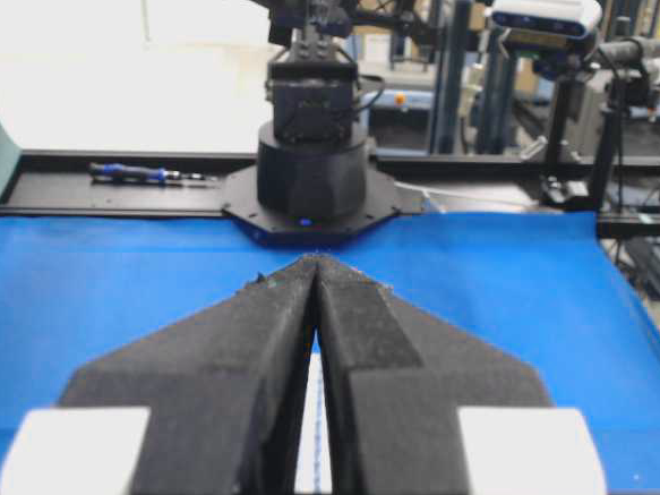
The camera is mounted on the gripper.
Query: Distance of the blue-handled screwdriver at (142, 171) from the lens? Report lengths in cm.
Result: Looking through the camera, the blue-handled screwdriver at (142, 171) is about 89.2 centimetres away.
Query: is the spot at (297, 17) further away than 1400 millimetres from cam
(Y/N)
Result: N.
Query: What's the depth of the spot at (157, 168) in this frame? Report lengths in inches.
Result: In this image, the depth of the spot at (157, 168) is roughly 36.2 inches.
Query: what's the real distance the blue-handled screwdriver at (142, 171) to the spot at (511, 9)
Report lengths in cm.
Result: The segment joining the blue-handled screwdriver at (142, 171) and the spot at (511, 9) has a length of 47.0 centimetres.
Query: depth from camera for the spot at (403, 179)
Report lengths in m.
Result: Measured from the camera, the spot at (403, 179) is 0.944 metres away.
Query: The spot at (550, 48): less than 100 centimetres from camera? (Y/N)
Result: Y.
